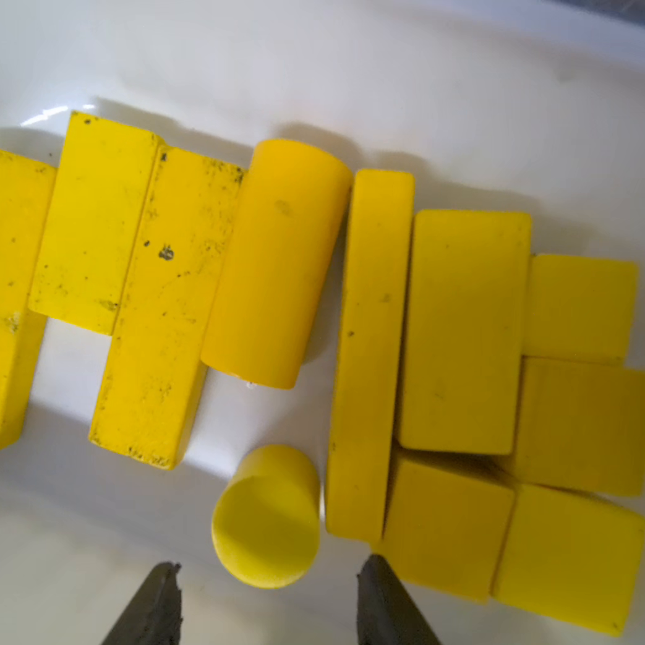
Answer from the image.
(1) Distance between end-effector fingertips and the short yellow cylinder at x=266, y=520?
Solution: 2.0 cm
